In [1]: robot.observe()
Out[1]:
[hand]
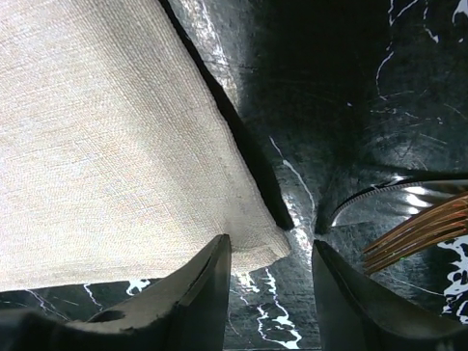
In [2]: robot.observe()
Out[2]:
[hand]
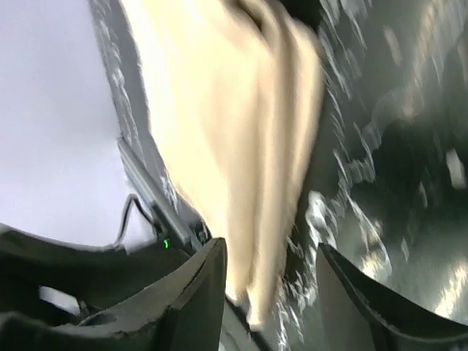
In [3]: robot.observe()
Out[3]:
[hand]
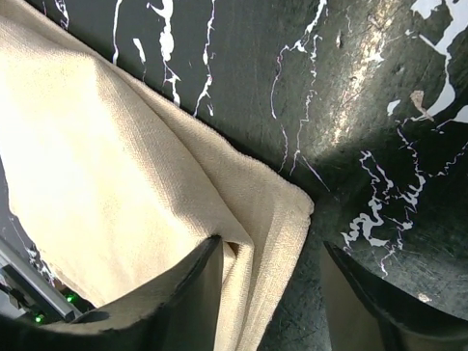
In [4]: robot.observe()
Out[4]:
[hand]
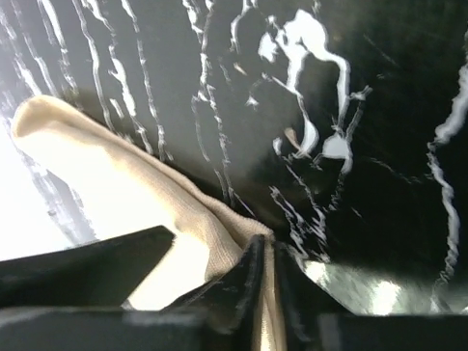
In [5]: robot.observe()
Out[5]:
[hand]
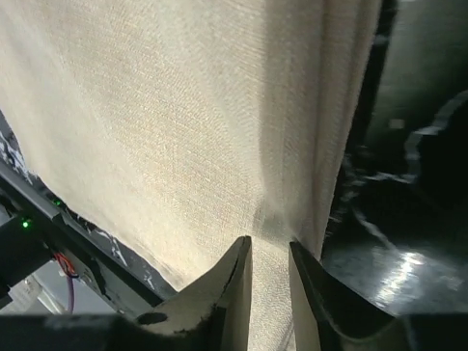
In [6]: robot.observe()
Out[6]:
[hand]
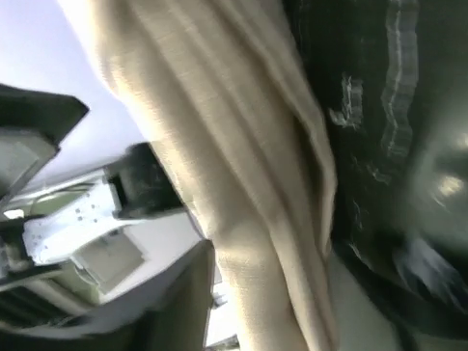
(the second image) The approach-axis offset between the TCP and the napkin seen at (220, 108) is 140 millimetres.
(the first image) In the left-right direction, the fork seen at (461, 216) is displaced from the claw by 67 millimetres right.
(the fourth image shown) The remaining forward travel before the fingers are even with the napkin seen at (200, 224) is 19 millimetres.
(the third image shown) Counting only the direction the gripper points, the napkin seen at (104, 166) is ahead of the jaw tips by 72 millimetres.
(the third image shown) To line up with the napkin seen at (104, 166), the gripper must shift left.
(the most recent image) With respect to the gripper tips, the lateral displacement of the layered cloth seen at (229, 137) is 12 millimetres left.
